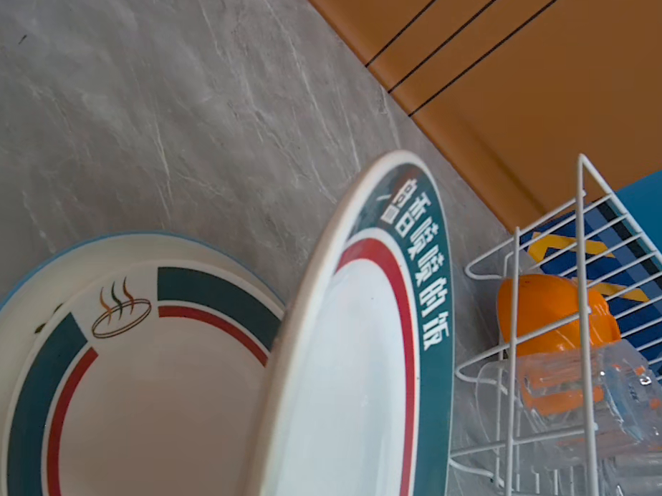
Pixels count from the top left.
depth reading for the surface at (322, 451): 14.5 cm.
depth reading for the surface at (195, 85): 35.0 cm.
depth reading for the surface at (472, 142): 60.7 cm.
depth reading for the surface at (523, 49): 53.9 cm.
